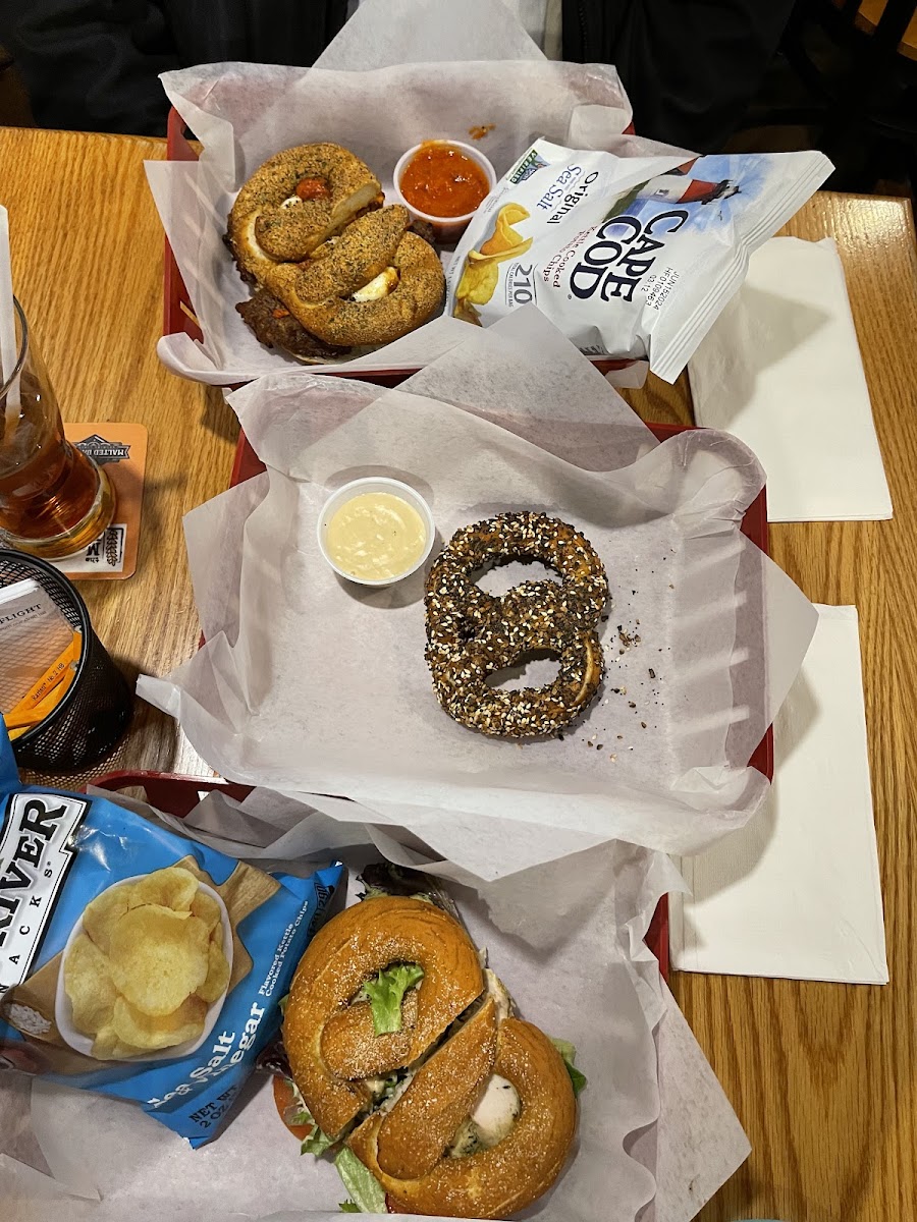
**Is the golden pretzel bun located at [353, 969] farther from the camera than the white parchment paper liner located at [363, 646]? Yes or no?**
no

**Give the 3D distance separating the golden pretzel bun located at [353, 969] and the cape cod chips bag located at [626, 242]. No need to be exact.**
17 inches

**How far is the spot at [691, 711] from me, looking through this camera? No need to be exact.**
28 inches

**How far is the spot at [73, 12] from where the picture was taken? No need to be exact.**
35 inches

**Camera distance of the everything pretzel located at [516, 625]? No need to be exact.**
28 inches

**Camera-to-white paper napkin located at [800, 844] range? No need to be exact.**
27 inches

